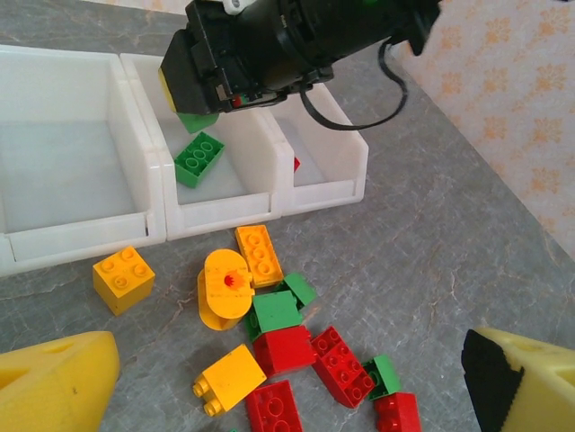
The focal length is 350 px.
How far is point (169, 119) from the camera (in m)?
0.41
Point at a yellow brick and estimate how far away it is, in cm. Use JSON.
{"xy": [122, 276], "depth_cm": 25.6}
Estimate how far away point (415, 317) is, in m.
0.40
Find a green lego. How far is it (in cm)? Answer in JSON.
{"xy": [204, 150], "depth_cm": 38.2}
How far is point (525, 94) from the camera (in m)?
0.67
